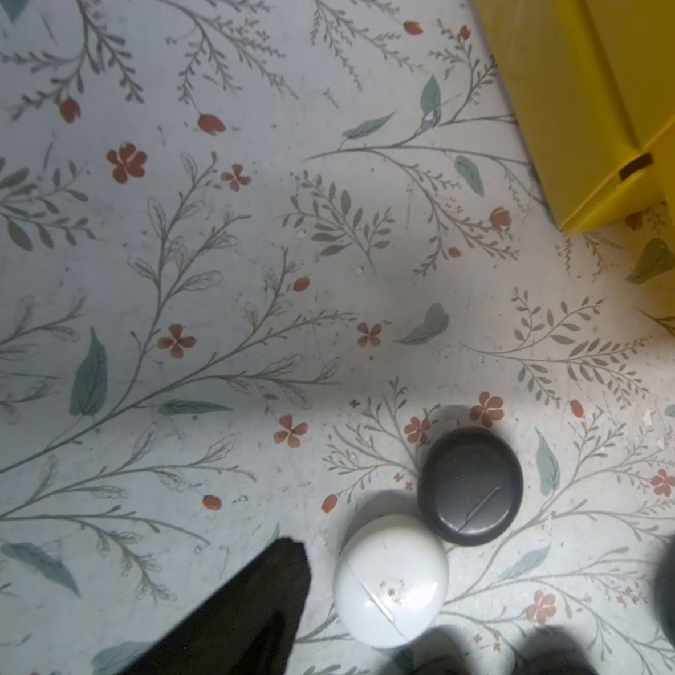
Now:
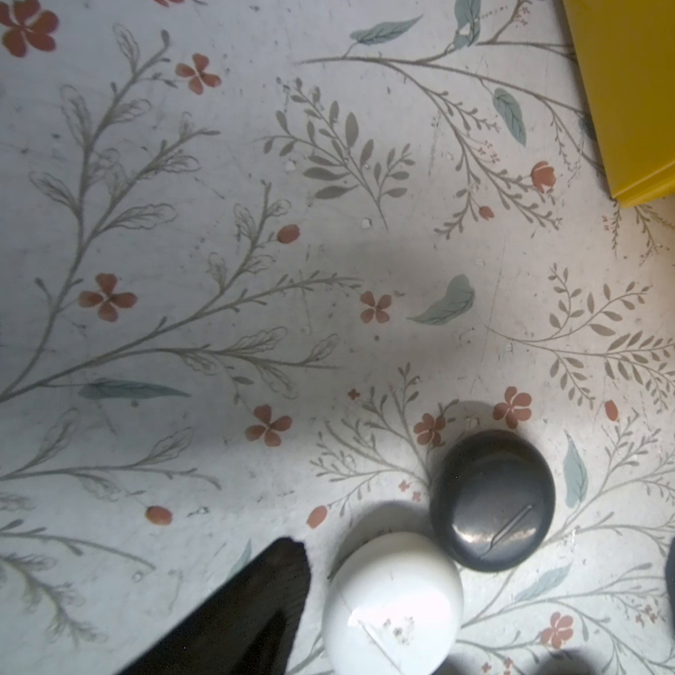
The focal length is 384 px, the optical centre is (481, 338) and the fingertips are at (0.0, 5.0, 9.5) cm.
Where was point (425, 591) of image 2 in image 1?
[412, 559]
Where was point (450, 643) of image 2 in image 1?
[438, 608]
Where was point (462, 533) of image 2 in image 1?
[442, 512]
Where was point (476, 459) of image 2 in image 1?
[450, 450]
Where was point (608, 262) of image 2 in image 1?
[563, 282]
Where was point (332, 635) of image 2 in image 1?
[339, 594]
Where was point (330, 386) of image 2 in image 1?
[336, 398]
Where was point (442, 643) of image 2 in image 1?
[430, 606]
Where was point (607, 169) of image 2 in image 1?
[552, 207]
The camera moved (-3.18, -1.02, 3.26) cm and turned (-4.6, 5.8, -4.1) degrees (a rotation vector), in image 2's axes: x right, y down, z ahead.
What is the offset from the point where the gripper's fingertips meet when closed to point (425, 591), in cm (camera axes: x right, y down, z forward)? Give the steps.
Match in image 1: (412, 559)
Lens distortion: small
Corrected for the turn = (412, 559) rotated by (4.6, -5.8, 4.1) degrees = (360, 518)
Shift in y = 518 − 591 = -73 px
Pixels from centre = 518 − 338 = 180 px
Depth = (focal length × move down − pixels from centre × move ahead) ÷ shift = (384 × (-1.02) − 180 × 3.26) ÷ (-73) = (-391.68 − 586.8) ÷ (-73) = -978.48 ÷ (-73) = 13.4 cm
Right of the camera ≈ -2.0 cm
Down from the camera ≈ 8.3 cm
Offset = (right, down, depth) − fingertips = (-2.0, 8.3, 13.4) − (0.0, 5.0, 9.5) = (-2.0, 3.3, 3.9) cm
Is that point where the fingertips would close? no
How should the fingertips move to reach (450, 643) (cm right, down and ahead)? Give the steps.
Match in image 1: (438, 608)
Lens distortion: small
Corrected for the turn = (438, 608) rotated by (4.6, -5.8, 4.1) degrees = (384, 564)
Shift in y = 564 − 643 = -79 px
Pixels from centre = 564 − 338 = 226 px
Depth = (focal length × move down − pixels from centre × move ahead) ÷ shift = (384 × (-1.02) − 226 × 3.26) ÷ (-79) = (-391.68 − 736.76) ÷ (-79) = -1128.44 ÷ (-79) = 14.3 cm
Right of the camera ≈ -1.2 cm
Down from the camera ≈ 10.7 cm
Offset = (right, down, depth) − fingertips = (-1.2, 10.7, 14.3) − (0.0, 5.0, 9.5) = (-1.2, 5.7, 4.8) cm
Is that point where the fingertips would close? no
